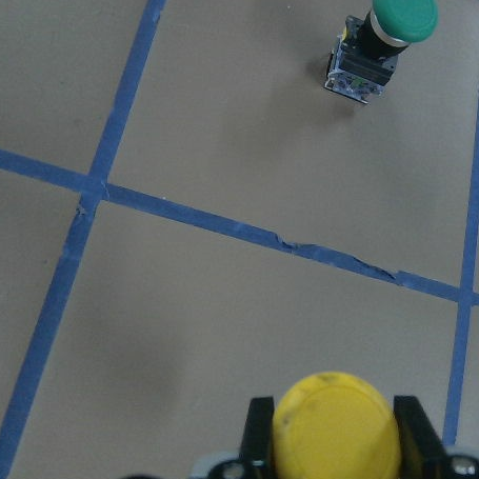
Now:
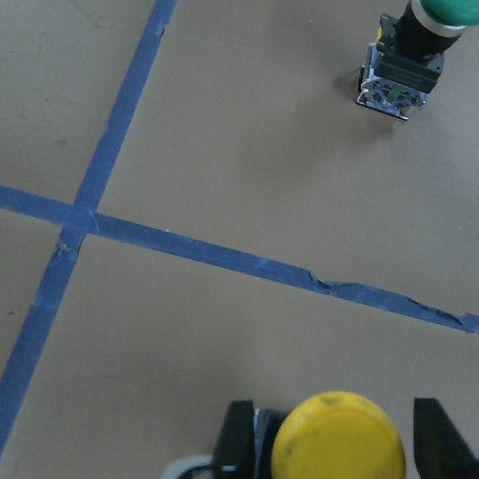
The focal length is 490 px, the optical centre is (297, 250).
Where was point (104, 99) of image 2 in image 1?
[110, 82]
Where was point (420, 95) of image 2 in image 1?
[377, 86]
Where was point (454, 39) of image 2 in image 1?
[403, 48]
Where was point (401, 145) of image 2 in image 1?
[360, 127]
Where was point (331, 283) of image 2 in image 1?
[293, 244]
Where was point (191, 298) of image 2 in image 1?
[182, 253]
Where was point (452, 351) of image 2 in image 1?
[384, 298]
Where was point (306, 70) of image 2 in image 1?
[283, 55]
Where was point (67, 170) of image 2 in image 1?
[82, 145]
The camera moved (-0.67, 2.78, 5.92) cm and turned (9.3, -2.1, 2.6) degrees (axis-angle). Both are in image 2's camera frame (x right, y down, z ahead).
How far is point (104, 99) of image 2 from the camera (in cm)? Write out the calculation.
Match in image 1: (110, 82)
Lens distortion: small
Corrected for the turn = (110, 82) rotated by (-9.3, 2.1, -2.6) degrees = (132, 176)
Parallax in y = 176 - 99 = 77 px
Pixels from centre = 176 - 250 = -74 px
Depth = (focal length × move down - pixels from centre × move ahead) / parallax = (490 × 2.78 - (-74) × 5.92) / 77 = (1362.2 - (-438.08)) / 77 = 1800.28 / 77 = 23.4 cm
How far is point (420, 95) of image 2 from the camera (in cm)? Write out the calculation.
Match in image 1: (377, 86)
Lens distortion: small
Corrected for the turn = (377, 86) rotated by (-9.3, 2.1, -2.6) degrees = (386, 166)
Parallax in y = 166 - 95 = 71 px
Pixels from centre = 166 - 250 = -84 px
Depth = (focal length × move down - pixels from centre × move ahead) / parallax = (490 × 2.78 - (-84) × 5.92) / 71 = (1362.2 - (-497.28)) / 71 = 1859.48 / 71 = 26.2 cm
